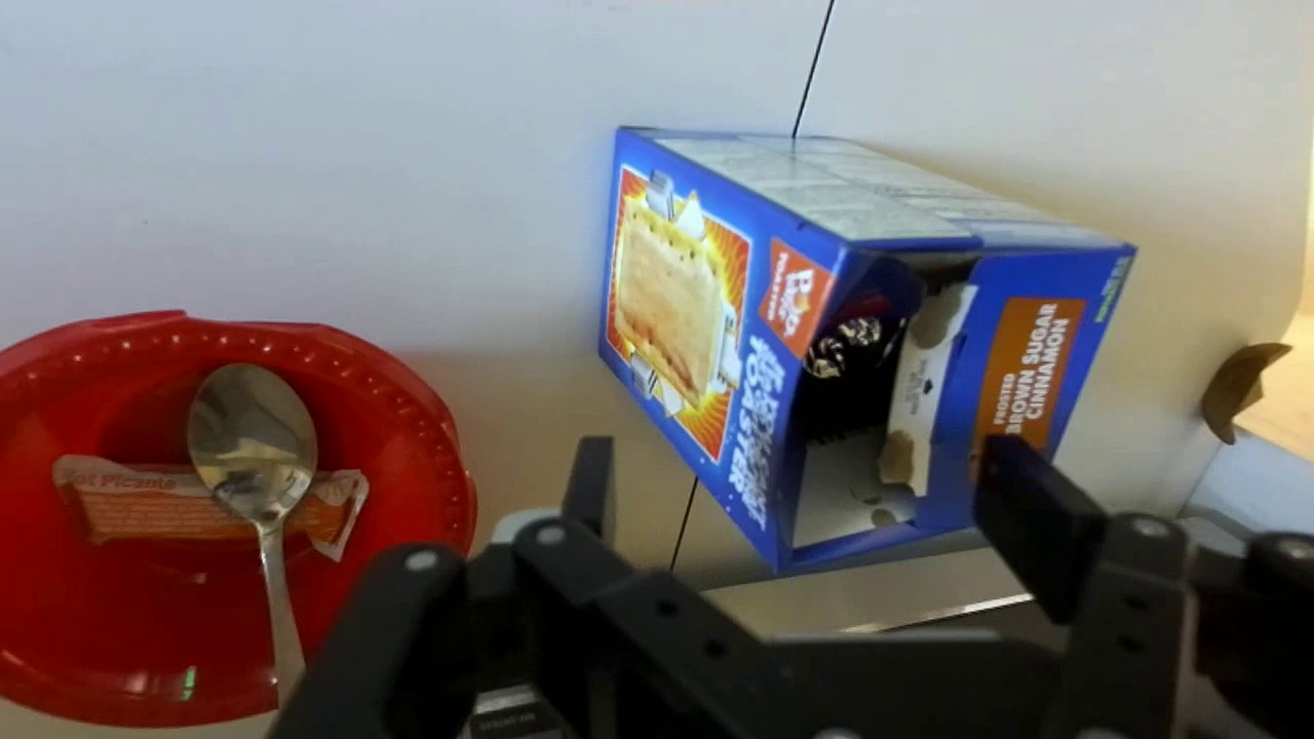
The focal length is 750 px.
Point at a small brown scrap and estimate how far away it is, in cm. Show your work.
Location: (1241, 388)
Edges: (1211, 429), (1264, 342)
Apparent size = sqrt((1264 - 1211)**2 + (429 - 342)**2) = 102 px
Physical size ~ 6.5 cm
Distance = focal length * physical size / apparent size = 750 * 6.5 / 102 = 47.8 cm
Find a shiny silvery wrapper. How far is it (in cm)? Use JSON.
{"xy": [845, 347], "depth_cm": 20.3}
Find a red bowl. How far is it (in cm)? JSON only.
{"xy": [411, 431], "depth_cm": 23.0}
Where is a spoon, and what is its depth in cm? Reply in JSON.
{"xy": [258, 442], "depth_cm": 23.7}
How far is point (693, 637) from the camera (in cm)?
8.8
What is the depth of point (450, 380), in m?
0.283
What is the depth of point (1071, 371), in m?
0.208
